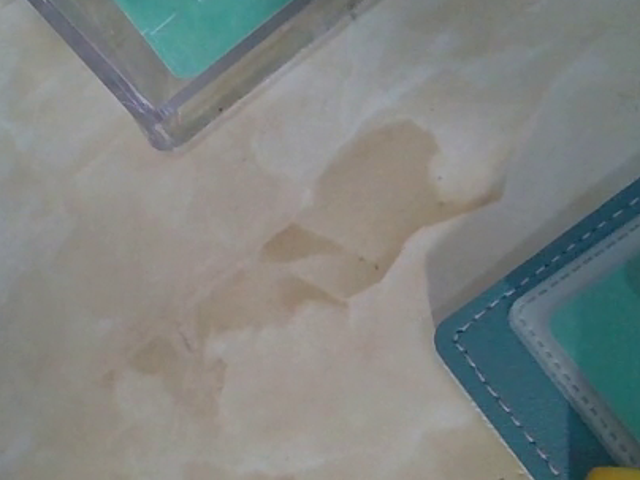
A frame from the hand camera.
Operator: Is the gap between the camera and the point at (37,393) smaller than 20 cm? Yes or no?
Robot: yes
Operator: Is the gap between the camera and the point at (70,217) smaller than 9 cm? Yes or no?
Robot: no
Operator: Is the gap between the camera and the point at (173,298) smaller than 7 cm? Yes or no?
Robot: no
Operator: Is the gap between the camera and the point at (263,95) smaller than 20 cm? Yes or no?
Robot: yes
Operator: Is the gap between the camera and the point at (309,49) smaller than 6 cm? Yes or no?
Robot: no
